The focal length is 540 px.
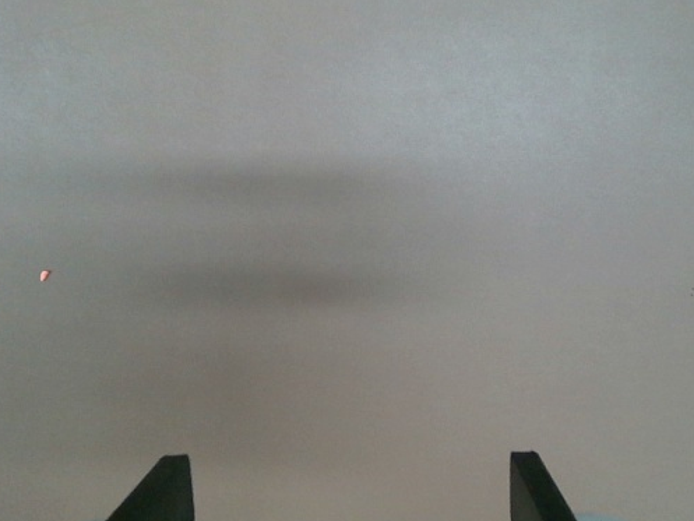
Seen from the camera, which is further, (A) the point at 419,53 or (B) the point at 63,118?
(B) the point at 63,118

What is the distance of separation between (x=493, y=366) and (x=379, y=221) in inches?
7.55

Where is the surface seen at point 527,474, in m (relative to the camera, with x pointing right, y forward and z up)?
(0.045, 0.130, -0.053)

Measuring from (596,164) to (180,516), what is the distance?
473 mm

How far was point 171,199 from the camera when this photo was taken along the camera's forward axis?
1.777 feet

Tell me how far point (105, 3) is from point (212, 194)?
19.4 cm

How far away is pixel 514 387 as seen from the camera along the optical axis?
551mm

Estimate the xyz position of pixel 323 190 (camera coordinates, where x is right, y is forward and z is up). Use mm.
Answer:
(-22, 525, 67)

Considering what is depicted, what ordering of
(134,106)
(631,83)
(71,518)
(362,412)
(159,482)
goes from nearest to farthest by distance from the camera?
1. (159,482)
2. (631,83)
3. (134,106)
4. (362,412)
5. (71,518)

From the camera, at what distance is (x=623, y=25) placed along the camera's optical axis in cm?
46.4

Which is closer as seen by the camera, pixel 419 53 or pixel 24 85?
pixel 419 53

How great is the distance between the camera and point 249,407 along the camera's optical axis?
0.58 metres

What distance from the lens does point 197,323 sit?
569 mm

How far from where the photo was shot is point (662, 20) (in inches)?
18.08

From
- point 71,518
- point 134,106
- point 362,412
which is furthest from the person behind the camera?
point 71,518

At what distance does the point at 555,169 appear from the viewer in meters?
0.50

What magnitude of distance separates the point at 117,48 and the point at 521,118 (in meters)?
0.38

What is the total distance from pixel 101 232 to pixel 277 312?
0.19m

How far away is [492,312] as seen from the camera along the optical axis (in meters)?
0.54

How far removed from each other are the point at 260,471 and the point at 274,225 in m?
0.28

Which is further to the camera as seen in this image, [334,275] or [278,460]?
[278,460]

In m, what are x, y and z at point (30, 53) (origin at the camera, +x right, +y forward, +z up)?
(-0.294, 0.523, 0.192)

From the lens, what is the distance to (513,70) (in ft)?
1.58
